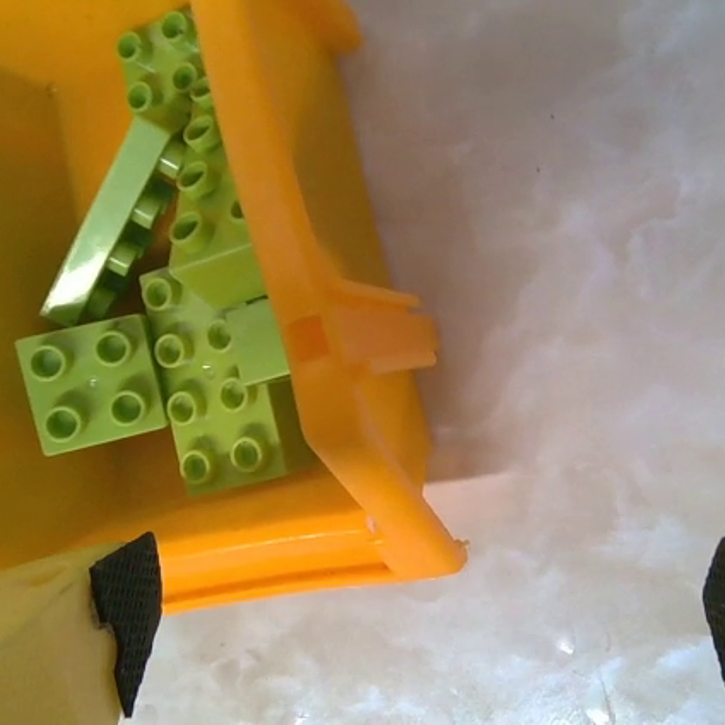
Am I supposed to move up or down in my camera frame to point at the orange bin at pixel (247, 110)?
Up
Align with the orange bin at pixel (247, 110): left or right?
Left
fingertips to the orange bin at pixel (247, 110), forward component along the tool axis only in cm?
5.3 centimetres
